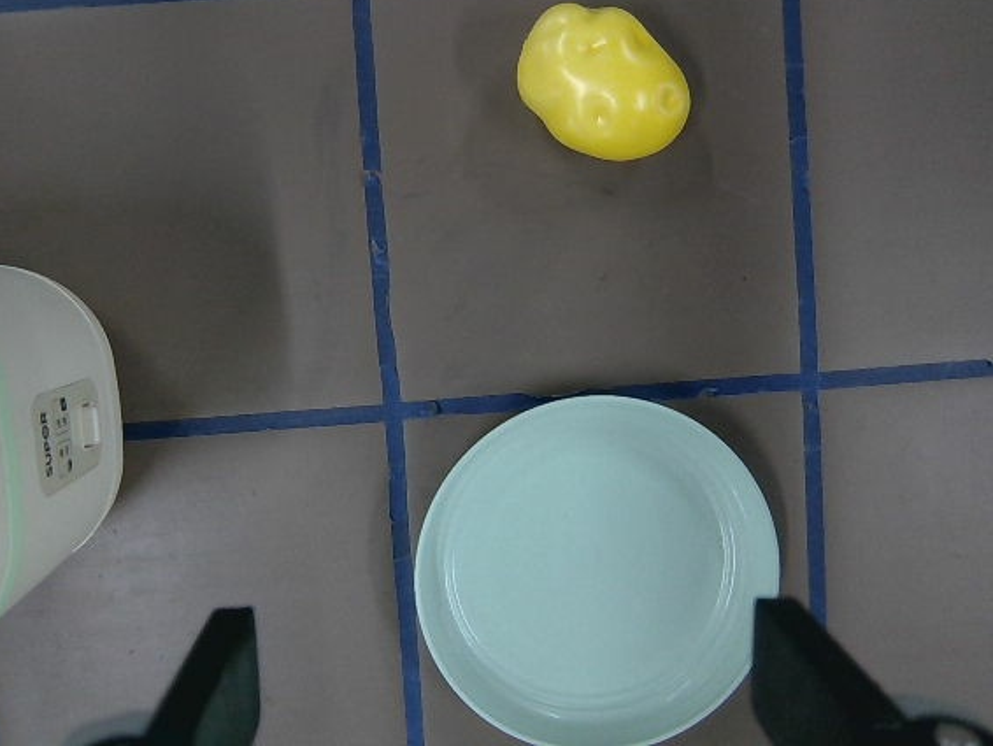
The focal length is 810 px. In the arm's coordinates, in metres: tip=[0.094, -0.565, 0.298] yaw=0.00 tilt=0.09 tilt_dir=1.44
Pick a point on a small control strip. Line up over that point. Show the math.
Small control strip: pixel (67, 413)
Where the gripper would land: (456, 425)
Error right in the picture ≈ -0.174 m
Error up in the picture ≈ 0.021 m
Picture right, in the arm's axes = (cos(yaw), sin(yaw)) = (cos(0.00), sin(0.00)) = (1.000, 0.000)
Picture up, in the arm's axes = (-sin(yaw), cos(yaw)) = (0.000, 1.000)
Move = error right × picture right + error up × picture up = -0.174 × (1.000, 0.000) + 0.021 × (0.000, 1.000) = (-0.174, 0.021) m
Target = tip + move = (0.094, -0.565) + (-0.174, 0.021) = (-0.080, -0.544) m
Distance to move = √((-0.174)² + 0.021²) = 0.175 m
Lined up before moving (within 0.02 m)? 0.175 ≥ 0.02, so no
